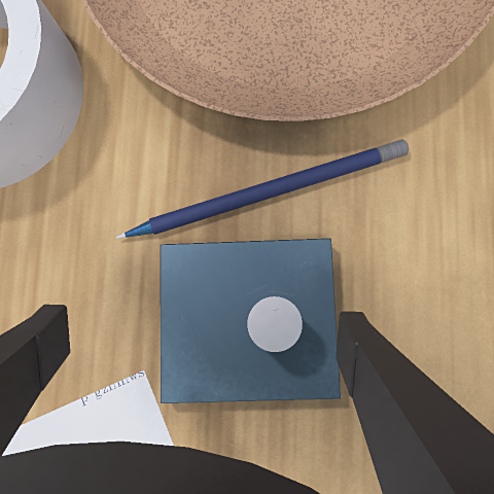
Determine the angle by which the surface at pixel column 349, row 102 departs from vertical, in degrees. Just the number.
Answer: 48
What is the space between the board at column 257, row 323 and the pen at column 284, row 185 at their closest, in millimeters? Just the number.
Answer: 8
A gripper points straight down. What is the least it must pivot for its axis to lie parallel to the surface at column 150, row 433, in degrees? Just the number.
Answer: 90
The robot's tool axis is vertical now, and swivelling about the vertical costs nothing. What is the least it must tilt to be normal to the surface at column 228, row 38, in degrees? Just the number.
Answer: 0
